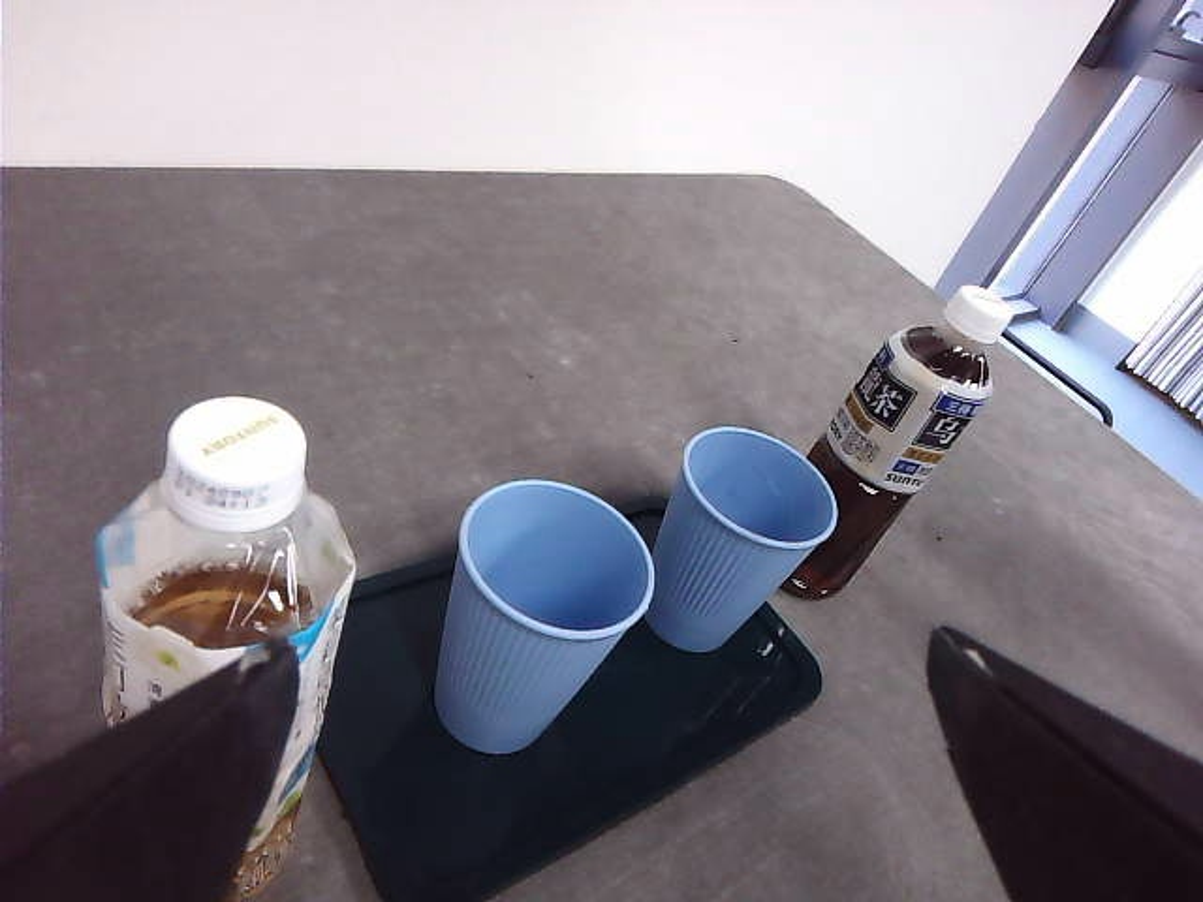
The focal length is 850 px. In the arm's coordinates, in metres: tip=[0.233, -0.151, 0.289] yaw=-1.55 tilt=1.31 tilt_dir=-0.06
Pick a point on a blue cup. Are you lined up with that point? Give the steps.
Blue cup: pixel (749, 506)
Going straight down, the gripper lands: below the image
Error right in the image: about 0.129 m
Error up in the image: about 0.284 m
Image right, in the arm's axes = (cos(yaw), sin(yaw)) = (cos(-1.55), sin(-1.55)) = (0.021, -1.000)
Image up, in the arm's axes = (-sin(yaw), cos(yaw)) = (1.000, 0.021)
Move = error right * image right + error up * image up = 0.129 * (0.021, -1.000) + 0.284 * (1.000, 0.021) = (0.287, -0.123) m
Target = tip + move = (0.233, -0.151) + (0.287, -0.123) = (0.520, -0.274) m
Length of the move = sqrt(0.287^2 + (-0.123)^2) = 0.312 m
Lined up (within 0.02 m)? 0.312 >= 0.02, so no
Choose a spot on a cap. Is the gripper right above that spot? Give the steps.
Cap: pixel (235, 450)
Going straight down, the gripper lands: below the image
Error right in the image: about -0.079 m
Error up in the image: about 0.078 m
Image right, in the arm's axes = (cos(yaw), sin(yaw)) = (cos(-1.55), sin(-1.55)) = (0.021, -1.000)
Image up, in the arm's axes = (-sin(yaw), cos(yaw)) = (1.000, 0.021)
Move = error right * image right + error up * image up = -0.079 * (0.021, -1.000) + 0.078 * (1.000, 0.021) = (0.076, 0.081) m
Target = tip + move = (0.233, -0.151) + (0.076, 0.081) = (0.309, -0.070) m
Length of the move = sqrt(0.076^2 + 0.081^2) = 0.111 m
Lined up (within 0.02 m)? 0.111 >= 0.02, so no
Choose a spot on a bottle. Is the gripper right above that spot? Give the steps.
Bottle: pixel (925, 386)
Going straight down, the gripper lands: below the image
Error right in the image: about 0.188 m
Error up in the image: about 0.288 m
Image right, in the arm's axes = (cos(yaw), sin(yaw)) = (cos(-1.55), sin(-1.55)) = (0.021, -1.000)
Image up, in the arm's axes = (-sin(yaw), cos(yaw)) = (1.000, 0.021)
Move = error right * image right + error up * image up = 0.188 * (0.021, -1.000) + 0.288 * (1.000, 0.021) = (0.292, -0.182) m
Target = tip + move = (0.233, -0.151) + (0.292, -0.182) = (0.525, -0.333) m
Length of the move = sqrt(0.292^2 + (-0.182)^2) = 0.344 m
Lined up (within 0.02 m)? 0.344 >= 0.02, so no
